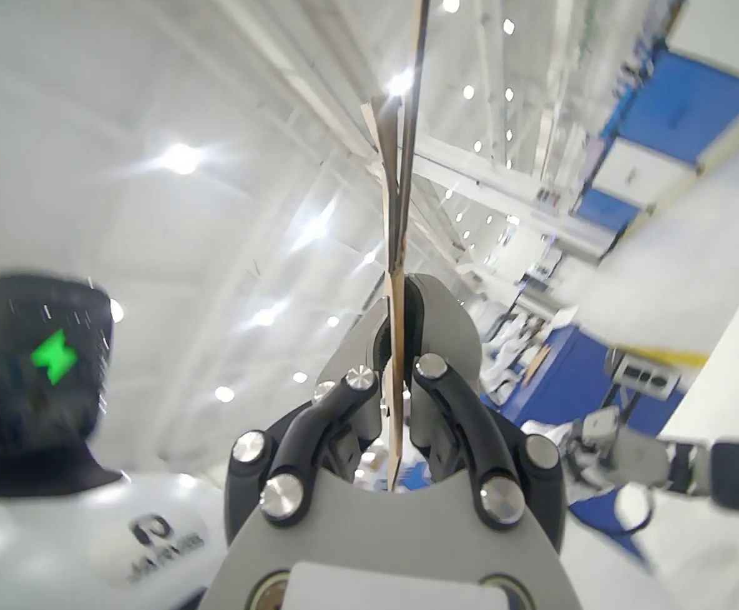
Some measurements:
For this image, determine the depth of the spot at pixel (x=569, y=271). Reply in plain English.
Along the camera's viewing axis, the spot at pixel (x=569, y=271) is 204.9 inches out.
The spot at pixel (x=535, y=494) or the spot at pixel (x=693, y=54), which one's closer? Reply in plain English.
Depth-wise, of the spot at pixel (x=693, y=54) and the spot at pixel (x=535, y=494), the nearer is the spot at pixel (x=535, y=494).
Give me the range from the camera to the spot at pixel (x=100, y=356). Reply in plain English.
In camera coordinates, the spot at pixel (x=100, y=356) has a depth of 15.4 inches.
The spot at pixel (x=249, y=496) is it farther from camera than the spot at pixel (x=466, y=278)? Yes or no?
No.
What's the distance to the spot at pixel (x=626, y=507) from the camera position? Reply in plain English.
The spot at pixel (x=626, y=507) is at a depth of 18.4 inches.
How long would a straight line from the spot at pixel (x=466, y=278) to the spot at pixel (x=569, y=271) be? Reply in plain English.
The Euclidean distance from the spot at pixel (x=466, y=278) to the spot at pixel (x=569, y=271) measures 73.8 inches.
What distance is there between the spot at pixel (x=100, y=356) and the spot at pixel (x=693, y=54)? Reply in plain English.
Measured point to point, the spot at pixel (x=100, y=356) and the spot at pixel (x=693, y=54) are 168.4 inches apart.
